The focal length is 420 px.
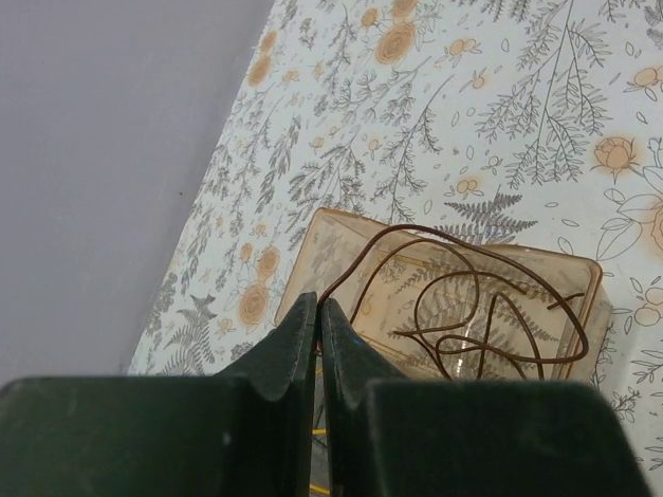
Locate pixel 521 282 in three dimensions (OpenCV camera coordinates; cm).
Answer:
(10.7, 1.9, 23.4)

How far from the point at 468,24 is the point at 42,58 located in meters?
0.388

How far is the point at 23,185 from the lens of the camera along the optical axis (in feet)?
1.306

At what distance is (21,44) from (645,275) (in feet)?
1.688

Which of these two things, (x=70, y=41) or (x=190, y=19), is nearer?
(x=70, y=41)

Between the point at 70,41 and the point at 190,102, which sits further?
the point at 190,102

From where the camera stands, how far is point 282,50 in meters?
0.478

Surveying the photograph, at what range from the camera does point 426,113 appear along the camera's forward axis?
0.315m

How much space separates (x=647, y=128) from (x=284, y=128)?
1.005 ft

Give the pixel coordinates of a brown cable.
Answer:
(475,274)

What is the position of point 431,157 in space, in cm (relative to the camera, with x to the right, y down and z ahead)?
(7.2, -6.6, 30.0)

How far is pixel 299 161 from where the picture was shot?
0.398 m

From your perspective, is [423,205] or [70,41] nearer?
[423,205]

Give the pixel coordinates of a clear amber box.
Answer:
(308, 250)

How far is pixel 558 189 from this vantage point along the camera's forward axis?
0.777ft

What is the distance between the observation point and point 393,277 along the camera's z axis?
0.290 meters

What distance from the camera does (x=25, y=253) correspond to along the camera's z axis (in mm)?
410

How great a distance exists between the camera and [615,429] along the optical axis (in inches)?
1.27

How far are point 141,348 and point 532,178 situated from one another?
45.3 centimetres
